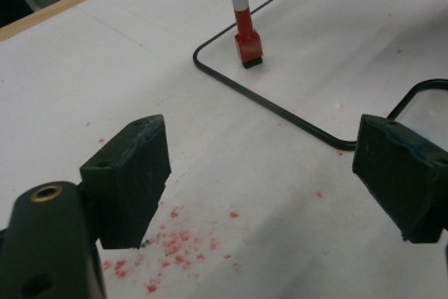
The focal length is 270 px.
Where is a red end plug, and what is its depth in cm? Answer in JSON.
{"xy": [247, 37], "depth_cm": 18.7}
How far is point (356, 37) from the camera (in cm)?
20.9
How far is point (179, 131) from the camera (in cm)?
18.0
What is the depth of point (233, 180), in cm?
15.3
